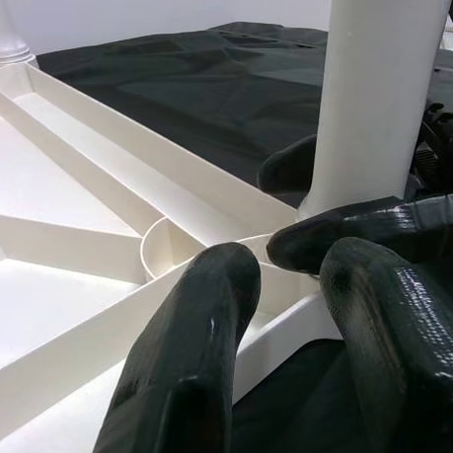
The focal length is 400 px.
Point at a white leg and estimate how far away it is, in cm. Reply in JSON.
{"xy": [384, 41], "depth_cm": 10.9}
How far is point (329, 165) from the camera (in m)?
0.136
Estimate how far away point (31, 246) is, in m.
0.197
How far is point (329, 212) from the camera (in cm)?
12.9
